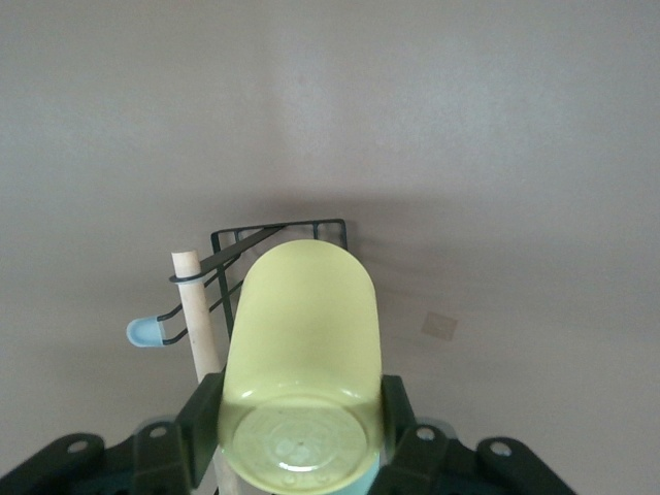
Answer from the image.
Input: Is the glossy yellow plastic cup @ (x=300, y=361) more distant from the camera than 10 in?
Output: no
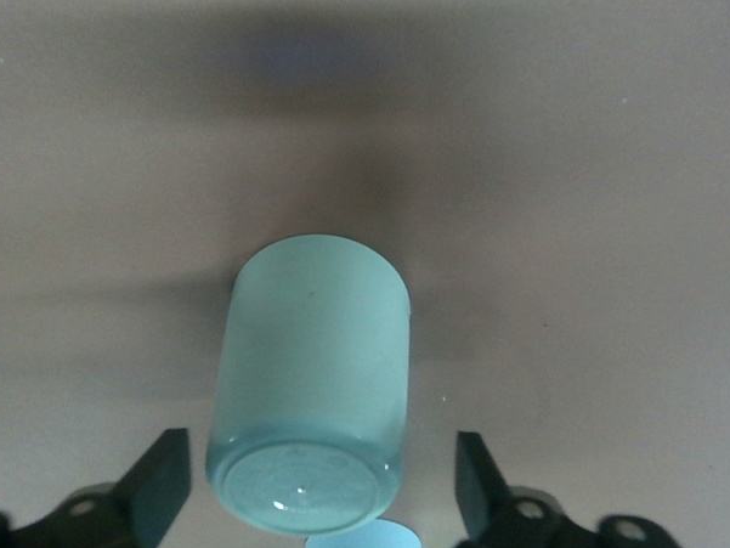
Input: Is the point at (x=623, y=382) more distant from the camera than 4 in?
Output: yes
